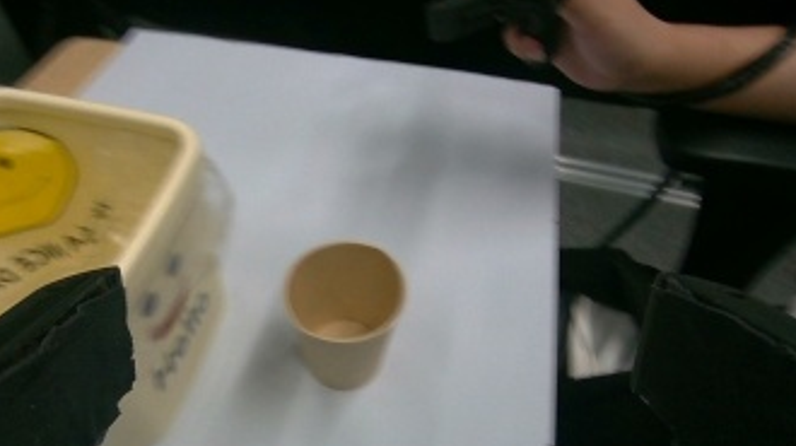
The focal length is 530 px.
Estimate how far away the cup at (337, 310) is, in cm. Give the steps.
True size ≈ 8.7 cm
Opposite edges: (313, 373), (363, 244)
Size in pixels = sqrt((363 - 313)^2 + (373 - 244)^2) = 138 px
Distance = focal length * true size / size in pixels = 530 * 8.7 / 138 = 33.4 cm
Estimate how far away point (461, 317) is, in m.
0.390
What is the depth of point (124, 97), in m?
0.560
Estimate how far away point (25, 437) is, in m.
0.065
